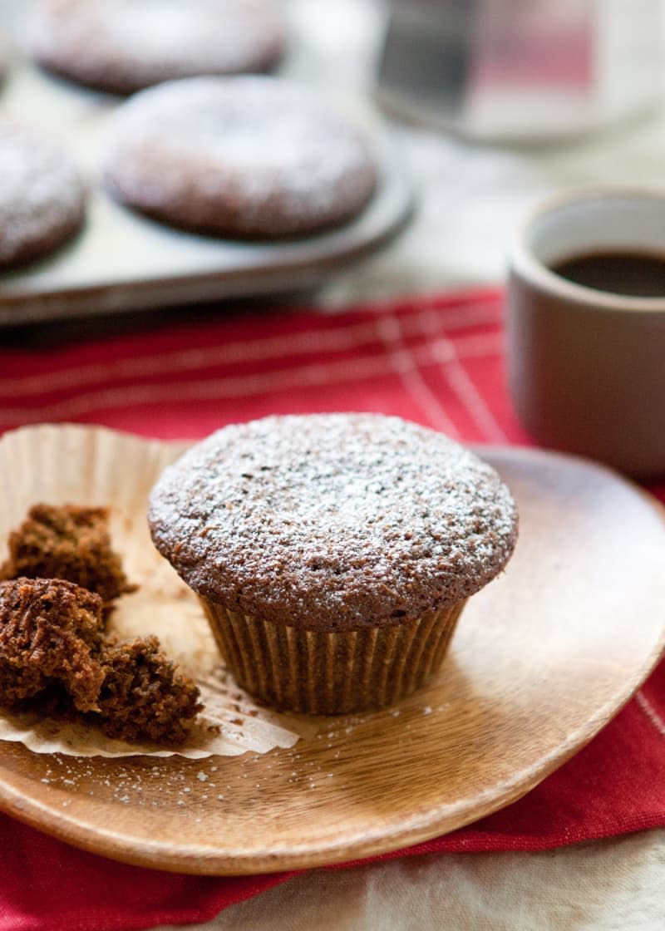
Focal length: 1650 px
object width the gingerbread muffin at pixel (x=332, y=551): 7.7 cm
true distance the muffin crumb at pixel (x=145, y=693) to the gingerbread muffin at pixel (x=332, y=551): 5.0 cm
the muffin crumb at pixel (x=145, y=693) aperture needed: 2.7 cm
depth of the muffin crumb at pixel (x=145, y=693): 35.1 cm
